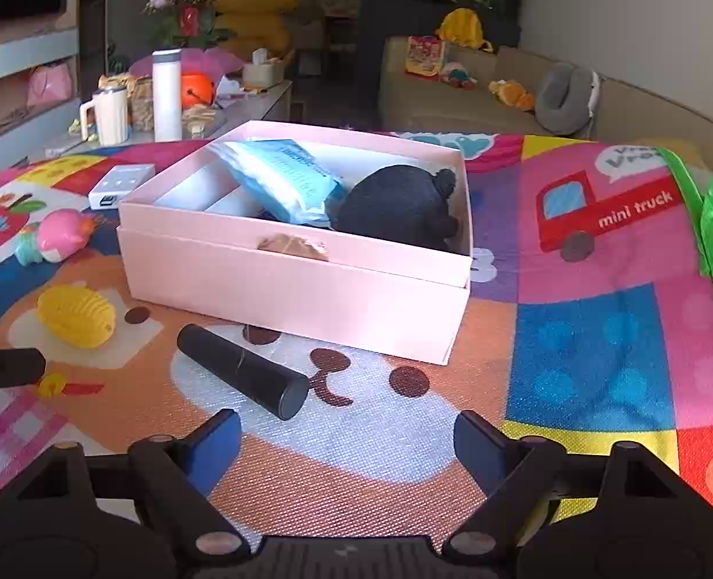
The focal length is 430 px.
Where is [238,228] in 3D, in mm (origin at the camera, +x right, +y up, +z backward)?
(-59, 31, -211)

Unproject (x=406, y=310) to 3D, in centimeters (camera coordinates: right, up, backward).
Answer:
(2.5, -1.0, -21.6)

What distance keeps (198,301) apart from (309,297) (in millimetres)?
70

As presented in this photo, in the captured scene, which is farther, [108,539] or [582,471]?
[582,471]

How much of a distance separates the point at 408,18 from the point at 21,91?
2.496 metres

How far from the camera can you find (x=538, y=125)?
4.566ft

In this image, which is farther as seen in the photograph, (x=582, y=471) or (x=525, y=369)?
(x=525, y=369)

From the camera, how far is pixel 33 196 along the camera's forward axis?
0.369m

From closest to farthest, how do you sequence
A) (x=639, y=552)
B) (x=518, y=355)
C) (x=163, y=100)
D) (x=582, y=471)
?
(x=639, y=552) < (x=582, y=471) < (x=518, y=355) < (x=163, y=100)

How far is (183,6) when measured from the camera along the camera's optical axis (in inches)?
54.58

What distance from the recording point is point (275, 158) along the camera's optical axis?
0.877ft

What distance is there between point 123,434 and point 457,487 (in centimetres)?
15.5

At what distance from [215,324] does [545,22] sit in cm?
257.7

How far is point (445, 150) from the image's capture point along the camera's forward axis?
0.352 meters

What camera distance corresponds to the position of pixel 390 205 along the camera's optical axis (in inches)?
10.26

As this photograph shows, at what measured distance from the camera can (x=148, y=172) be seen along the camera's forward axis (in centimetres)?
39.6

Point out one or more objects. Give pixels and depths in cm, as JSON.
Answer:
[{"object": "black tube", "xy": [242, 371], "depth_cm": 19.4}, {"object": "pink box", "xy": [293, 283], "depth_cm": 22.2}, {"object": "mat", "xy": [599, 363], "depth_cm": 21.9}, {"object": "beige L-shaped sofa", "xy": [461, 96], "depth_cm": 161.9}]

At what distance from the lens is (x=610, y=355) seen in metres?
0.219
